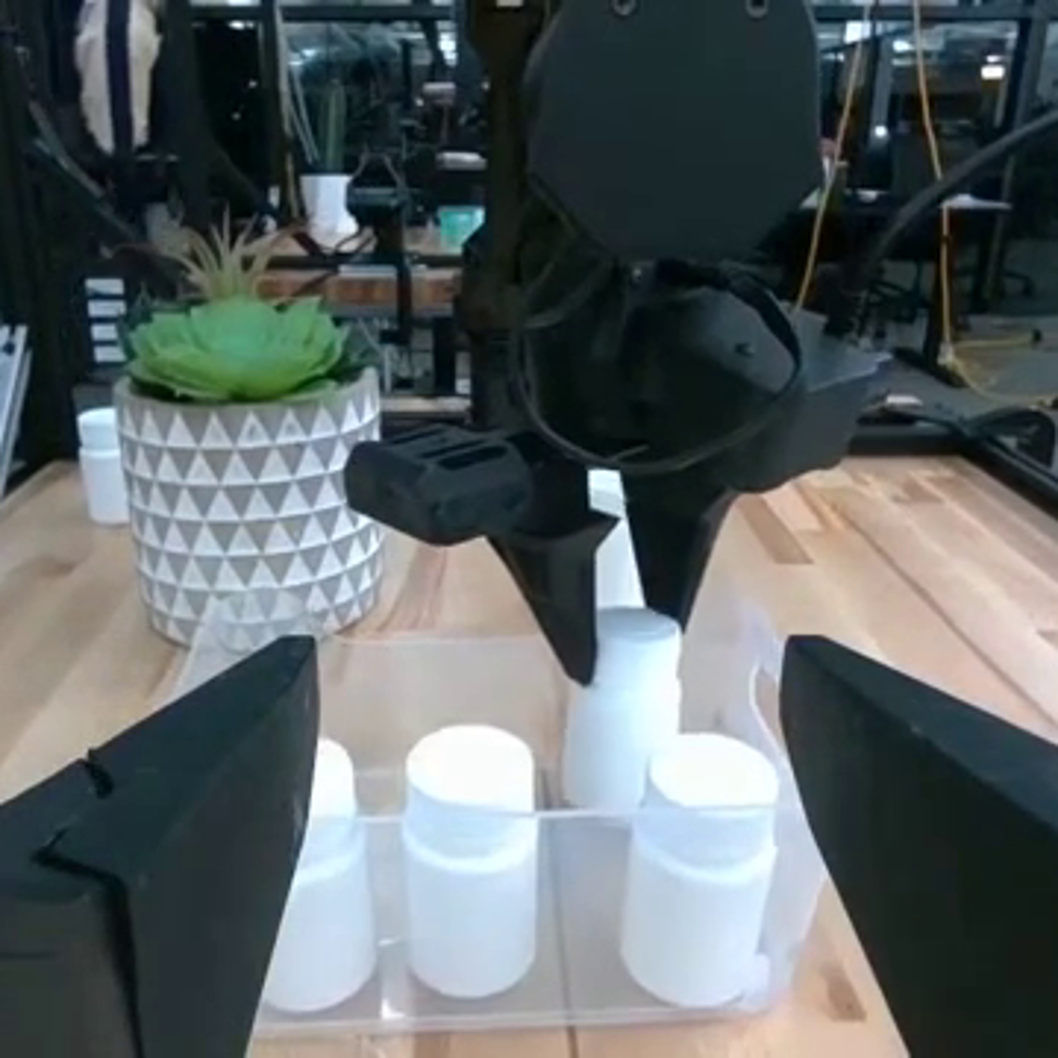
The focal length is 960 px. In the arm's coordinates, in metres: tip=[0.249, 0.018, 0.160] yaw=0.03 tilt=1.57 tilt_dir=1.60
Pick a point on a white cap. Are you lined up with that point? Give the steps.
White cap: pixel (712, 780)
Spot straight below the gripper: below the picture
Gap right in the picture ≈ 0.046 m
Gap up in the picture ≈ 0.119 m
Picture right, in the arm's axes = (cos(yaw), sin(yaw)) = (cos(0.03), sin(0.03)) = (1.000, 0.030)
Picture up, in the arm's axes = (-sin(yaw), cos(yaw)) = (-0.030, 1.000)
Move = gap right * picture right + gap up * picture up = 0.046 * (1.000, 0.030) + 0.119 * (-0.030, 1.000) = (0.042, 0.120) m
Goal = tip + move = (0.249, 0.018) + (0.042, 0.120) = (0.291, 0.138) m
Distance to move = sqrt(0.042^2 + 0.120^2) = 0.127 m
Lined up (within 0.02 m)? 0.127 >= 0.02, so no
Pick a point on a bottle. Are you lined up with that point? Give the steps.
Bottle: pixel (471, 824)
Spot straight below the gripper: below the picture
Gap right in the picture ≈ -0.019 m
Gap up in the picture ≈ 0.111 m
Picture right, in the arm's axes = (cos(yaw), sin(yaw)) = (cos(0.03), sin(0.03)) = (1.000, 0.030)
Picture up, in the arm's axes = (-sin(yaw), cos(yaw)) = (-0.030, 1.000)
Move = gap right * picture right + gap up * picture up = -0.019 * (1.000, 0.030) + 0.111 * (-0.030, 1.000) = (-0.022, 0.110) m
Goal = tip + move = (0.249, 0.018) + (-0.022, 0.110) = (0.227, 0.128) m
Distance to move = sqrt((-0.022)^2 + 0.110^2) = 0.112 m
Lined up (within 0.02 m)? 0.112 >= 0.02, so no
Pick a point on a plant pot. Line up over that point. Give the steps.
Plant pot: pixel (248, 530)
Spot straight below the gripper: below the picture
Gap right in the picture ≈ -0.126 m
Gap up in the picture ≈ 0.321 m
Picture right, in the arm's axes = (cos(yaw), sin(yaw)) = (cos(0.03), sin(0.03)) = (1.000, 0.030)
Picture up, in the arm's axes = (-sin(yaw), cos(yaw)) = (-0.030, 1.000)
Move = gap right * picture right + gap up * picture up = -0.126 * (1.000, 0.030) + 0.321 * (-0.030, 1.000) = (-0.136, 0.317) m
Goal = tip + move = (0.249, 0.018) + (-0.136, 0.317) = (0.113, 0.335) m
Distance to move = sqrt((-0.136)^2 + 0.317^2) = 0.345 m
Lined up to begin with (within 0.02 m)? 0.345 >= 0.02, so no
